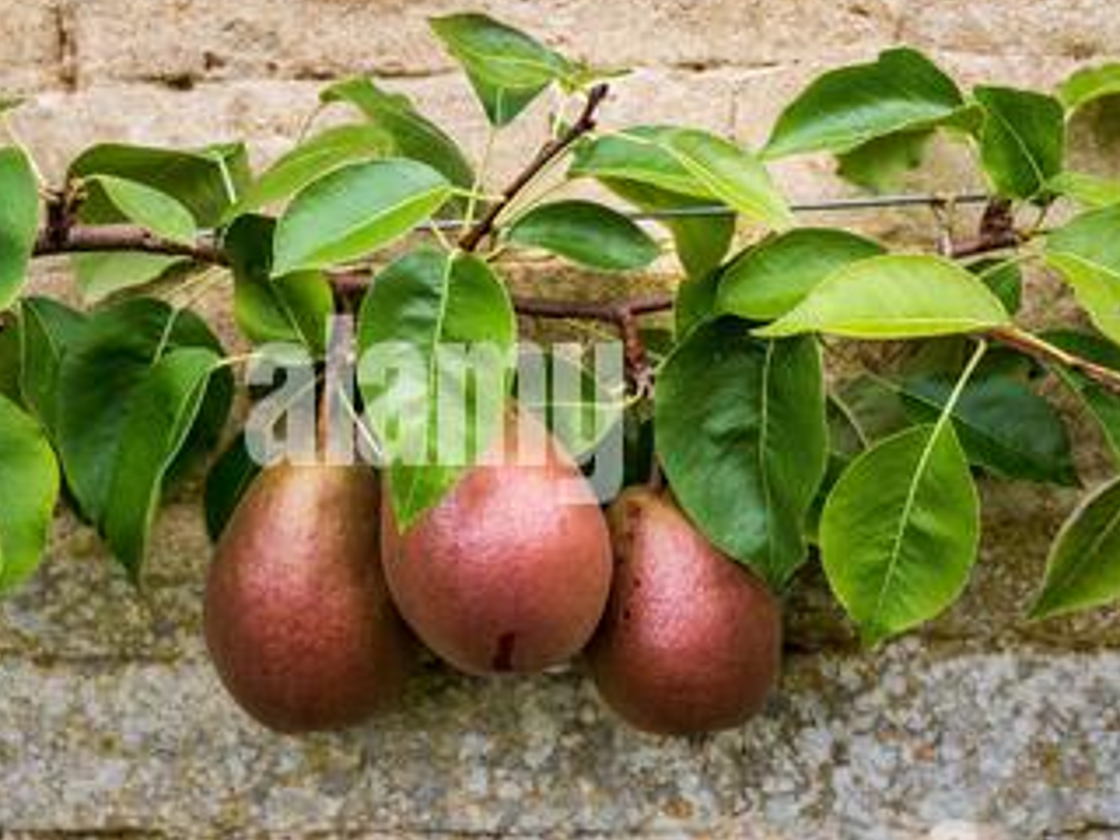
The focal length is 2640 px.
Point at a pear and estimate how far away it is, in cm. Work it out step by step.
Position in the image: (306, 600)
Edge pixels: (295, 463), (313, 729)
Apparent size = sqrt((313 - 295)**2 + (729 - 463)**2) = 267 px
Physical size ~ 8.7 cm
Distance = focal length * physical size / apparent size = 2640 * 8.7 / 267 = 86.0 cm
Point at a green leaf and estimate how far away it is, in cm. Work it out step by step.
Position in the image: (435, 372)
Edge pixels: (411, 523), (442, 253)
Apparent size = sqrt((442 - 411)**2 + (523 - 253)**2) = 272 px
Physical size ~ 8.3 cm
Distance = focal length * physical size / apparent size = 2640 * 8.3 / 272 = 80.6 cm
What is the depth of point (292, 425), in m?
0.894
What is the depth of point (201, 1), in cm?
96.7
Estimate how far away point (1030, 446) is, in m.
0.894
